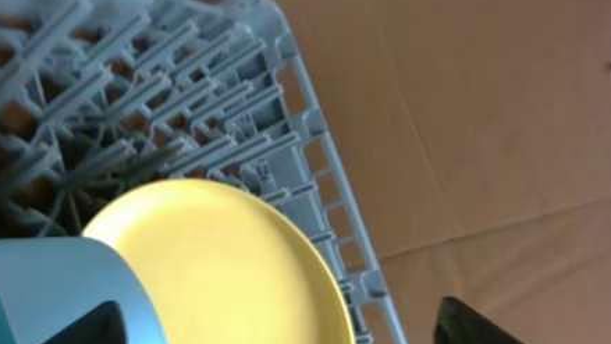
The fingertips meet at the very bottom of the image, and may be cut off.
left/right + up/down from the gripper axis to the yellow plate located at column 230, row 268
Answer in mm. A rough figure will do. left: 27 millimeters, down: 99 millimeters
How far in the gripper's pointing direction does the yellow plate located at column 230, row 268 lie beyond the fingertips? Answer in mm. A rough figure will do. 159 millimeters
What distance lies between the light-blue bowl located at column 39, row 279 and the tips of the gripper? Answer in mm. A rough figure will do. 101 millimeters
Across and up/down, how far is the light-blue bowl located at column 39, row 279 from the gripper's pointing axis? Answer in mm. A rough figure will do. left: 81 millimeters, down: 27 millimeters
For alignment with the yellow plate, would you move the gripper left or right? left
